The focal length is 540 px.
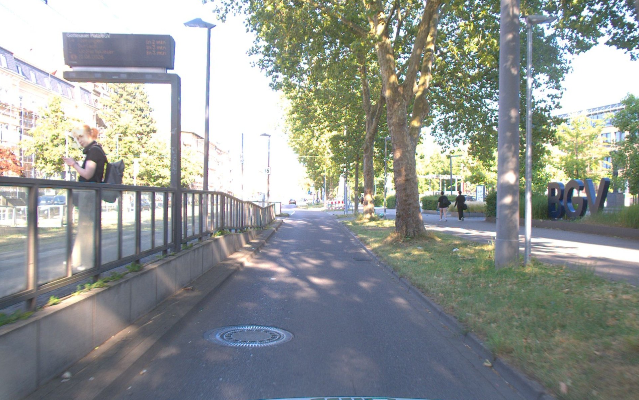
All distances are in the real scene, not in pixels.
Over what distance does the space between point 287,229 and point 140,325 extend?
63.5 ft

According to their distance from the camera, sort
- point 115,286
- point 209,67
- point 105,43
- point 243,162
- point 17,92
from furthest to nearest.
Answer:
point 17,92 > point 243,162 > point 209,67 > point 105,43 > point 115,286

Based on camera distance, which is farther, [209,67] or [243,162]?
[243,162]

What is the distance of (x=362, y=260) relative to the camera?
14.8 meters

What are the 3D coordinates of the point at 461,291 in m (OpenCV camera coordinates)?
(2.18, 1.34, 8.31)

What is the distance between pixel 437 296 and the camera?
829 cm

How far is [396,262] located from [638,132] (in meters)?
24.5

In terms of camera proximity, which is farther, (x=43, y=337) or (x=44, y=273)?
(x=44, y=273)

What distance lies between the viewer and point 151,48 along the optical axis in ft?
27.4

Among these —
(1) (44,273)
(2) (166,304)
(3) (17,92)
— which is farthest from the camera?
(3) (17,92)

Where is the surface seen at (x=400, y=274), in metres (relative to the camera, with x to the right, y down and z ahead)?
(1.63, 1.43, 10.85)

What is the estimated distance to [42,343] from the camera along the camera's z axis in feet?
12.6

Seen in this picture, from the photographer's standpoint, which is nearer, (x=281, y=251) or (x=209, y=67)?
(x=209, y=67)

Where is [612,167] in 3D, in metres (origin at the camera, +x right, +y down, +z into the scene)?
(20.02, -2.14, 36.79)

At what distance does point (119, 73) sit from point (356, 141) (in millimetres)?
29621

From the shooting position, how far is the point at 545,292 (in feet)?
25.2

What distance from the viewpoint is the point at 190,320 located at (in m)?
6.64

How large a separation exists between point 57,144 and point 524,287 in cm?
4880

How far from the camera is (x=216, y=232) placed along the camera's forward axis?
12038mm

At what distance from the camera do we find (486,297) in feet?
24.9

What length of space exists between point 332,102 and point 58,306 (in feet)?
119

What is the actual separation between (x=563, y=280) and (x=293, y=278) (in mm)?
4875

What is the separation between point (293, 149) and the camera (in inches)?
3113
